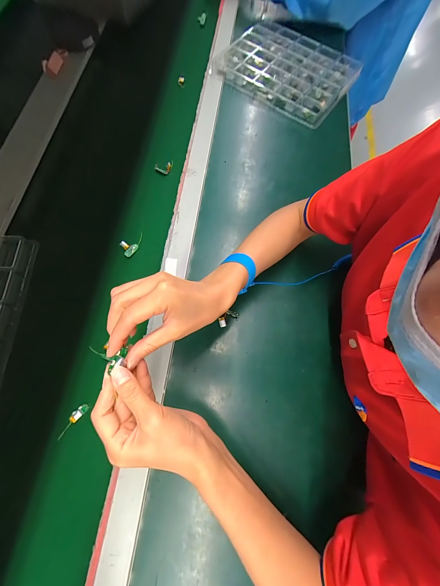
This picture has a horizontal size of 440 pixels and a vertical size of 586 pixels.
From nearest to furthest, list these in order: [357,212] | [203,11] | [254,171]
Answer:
1. [357,212]
2. [254,171]
3. [203,11]

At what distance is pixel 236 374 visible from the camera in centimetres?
37.3

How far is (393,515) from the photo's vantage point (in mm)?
229

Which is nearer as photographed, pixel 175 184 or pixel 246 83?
pixel 246 83

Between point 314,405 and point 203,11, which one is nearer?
point 314,405

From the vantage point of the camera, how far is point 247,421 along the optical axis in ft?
1.151

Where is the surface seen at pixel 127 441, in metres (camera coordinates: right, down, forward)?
(-0.082, 0.132, 0.217)

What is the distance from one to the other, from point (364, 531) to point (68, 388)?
2.051 ft

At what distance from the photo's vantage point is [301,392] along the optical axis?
363 mm

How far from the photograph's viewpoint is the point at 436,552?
0.185 meters

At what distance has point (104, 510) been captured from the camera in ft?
1.038

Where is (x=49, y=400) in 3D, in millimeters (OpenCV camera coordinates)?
(-397, 250, 569)

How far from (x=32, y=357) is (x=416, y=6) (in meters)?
1.293

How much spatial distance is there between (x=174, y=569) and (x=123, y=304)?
329 millimetres

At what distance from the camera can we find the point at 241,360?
0.379 meters

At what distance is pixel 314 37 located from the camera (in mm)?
617

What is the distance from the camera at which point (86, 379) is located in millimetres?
620

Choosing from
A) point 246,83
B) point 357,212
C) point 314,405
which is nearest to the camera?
point 357,212

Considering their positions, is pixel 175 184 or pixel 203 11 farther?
pixel 175 184

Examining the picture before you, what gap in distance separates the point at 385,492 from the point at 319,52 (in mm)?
872

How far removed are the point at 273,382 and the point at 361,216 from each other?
25.6 cm

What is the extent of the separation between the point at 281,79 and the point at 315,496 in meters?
0.802

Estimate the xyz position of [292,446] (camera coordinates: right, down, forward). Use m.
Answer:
(0.100, 0.213, 0.340)
